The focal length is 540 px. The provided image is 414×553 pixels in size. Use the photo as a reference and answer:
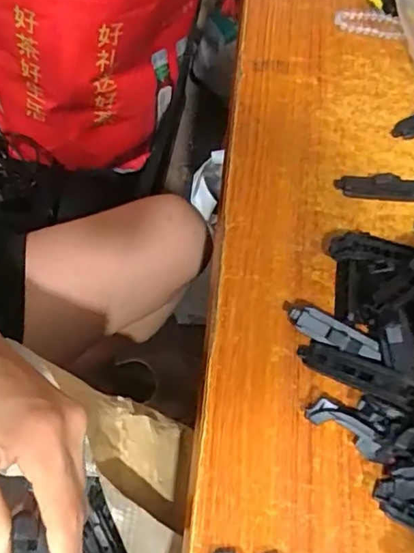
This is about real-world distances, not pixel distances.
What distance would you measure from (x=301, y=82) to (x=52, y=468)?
0.367 metres

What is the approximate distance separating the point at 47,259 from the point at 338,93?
280mm

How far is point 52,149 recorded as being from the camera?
2.356 ft

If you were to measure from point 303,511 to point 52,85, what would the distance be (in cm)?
51.6

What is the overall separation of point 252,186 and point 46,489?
0.259 metres

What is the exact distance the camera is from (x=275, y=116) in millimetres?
439

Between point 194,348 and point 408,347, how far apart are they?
632 mm

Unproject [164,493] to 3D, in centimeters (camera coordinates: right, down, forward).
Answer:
(-3.2, 15.5, 39.1)

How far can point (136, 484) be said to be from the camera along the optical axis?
376 mm

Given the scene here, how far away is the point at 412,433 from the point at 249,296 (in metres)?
0.121

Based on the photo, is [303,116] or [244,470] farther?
[303,116]

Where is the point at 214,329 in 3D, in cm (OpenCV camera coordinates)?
(0.4, 3.3, 35.0)

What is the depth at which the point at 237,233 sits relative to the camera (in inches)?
15.13

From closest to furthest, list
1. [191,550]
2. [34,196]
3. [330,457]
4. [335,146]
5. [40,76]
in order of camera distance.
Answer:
[191,550], [330,457], [335,146], [40,76], [34,196]

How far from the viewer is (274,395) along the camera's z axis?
0.336 metres

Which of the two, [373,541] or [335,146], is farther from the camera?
[335,146]

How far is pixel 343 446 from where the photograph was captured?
32.8 centimetres

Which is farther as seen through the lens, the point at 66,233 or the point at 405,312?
the point at 66,233

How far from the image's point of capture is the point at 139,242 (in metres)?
0.451

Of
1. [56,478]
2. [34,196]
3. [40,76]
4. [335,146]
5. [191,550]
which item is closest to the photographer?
[56,478]

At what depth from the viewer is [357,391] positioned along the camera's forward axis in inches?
13.46

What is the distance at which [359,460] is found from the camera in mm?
326

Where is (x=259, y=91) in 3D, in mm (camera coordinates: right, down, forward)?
(42, -154, 448)
